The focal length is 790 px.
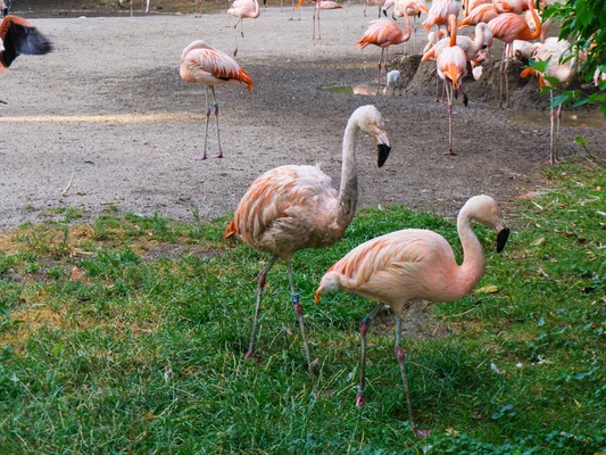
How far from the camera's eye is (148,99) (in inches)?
418

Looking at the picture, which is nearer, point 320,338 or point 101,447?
point 101,447

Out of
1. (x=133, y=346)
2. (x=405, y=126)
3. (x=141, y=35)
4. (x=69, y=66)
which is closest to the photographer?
(x=133, y=346)

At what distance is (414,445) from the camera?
3252mm

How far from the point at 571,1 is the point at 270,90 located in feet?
24.4

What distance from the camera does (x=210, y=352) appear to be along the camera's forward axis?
3916mm

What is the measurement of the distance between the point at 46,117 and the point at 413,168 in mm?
4684

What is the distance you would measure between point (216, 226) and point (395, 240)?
2.44m

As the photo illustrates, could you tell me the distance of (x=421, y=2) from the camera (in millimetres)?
12993

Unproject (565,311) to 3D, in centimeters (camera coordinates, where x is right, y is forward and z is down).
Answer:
(149, 449, 47)

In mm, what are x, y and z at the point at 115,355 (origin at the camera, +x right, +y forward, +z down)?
(-886, 3761, 604)

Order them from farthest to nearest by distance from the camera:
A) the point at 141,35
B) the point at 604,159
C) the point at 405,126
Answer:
the point at 141,35
the point at 405,126
the point at 604,159

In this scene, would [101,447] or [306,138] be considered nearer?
[101,447]

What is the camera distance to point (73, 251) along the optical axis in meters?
5.32

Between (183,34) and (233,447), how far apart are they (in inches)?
577

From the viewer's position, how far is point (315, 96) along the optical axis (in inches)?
425

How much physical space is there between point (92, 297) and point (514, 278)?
258cm

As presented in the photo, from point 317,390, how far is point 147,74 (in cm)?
960

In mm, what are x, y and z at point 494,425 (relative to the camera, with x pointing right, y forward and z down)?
(827, 3428, 859)

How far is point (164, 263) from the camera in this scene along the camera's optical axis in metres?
5.16

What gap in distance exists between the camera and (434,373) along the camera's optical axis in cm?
379

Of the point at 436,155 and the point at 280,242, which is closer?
the point at 280,242

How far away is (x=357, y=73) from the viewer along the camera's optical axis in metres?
12.6
